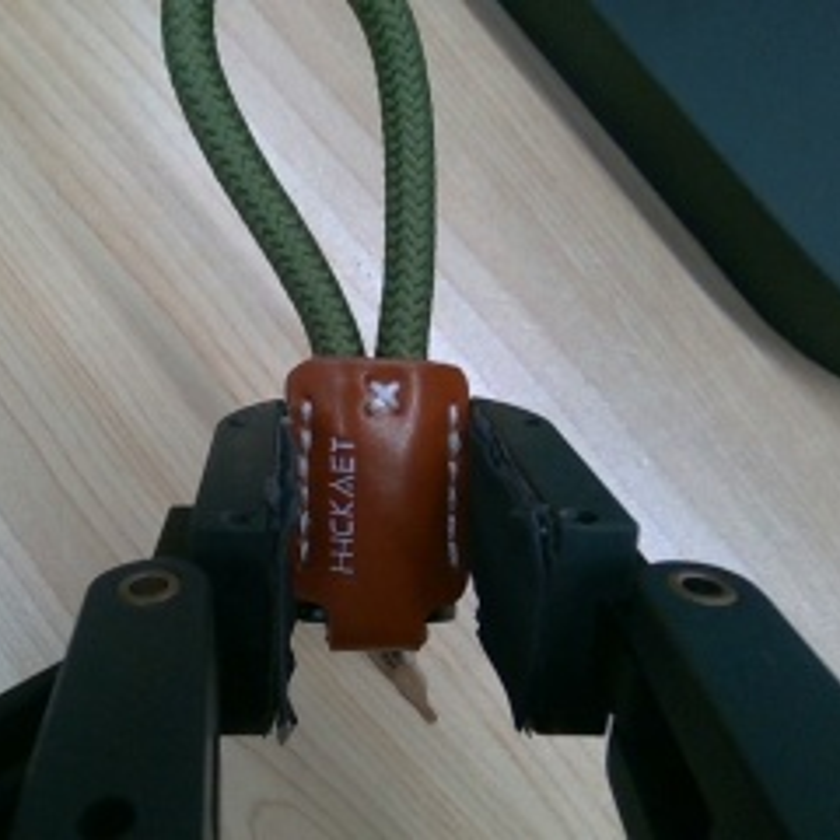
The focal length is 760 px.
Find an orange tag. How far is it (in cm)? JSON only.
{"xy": [379, 411], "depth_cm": 8.2}
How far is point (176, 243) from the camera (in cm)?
20.5
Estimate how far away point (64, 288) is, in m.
0.204
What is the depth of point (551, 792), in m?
0.185
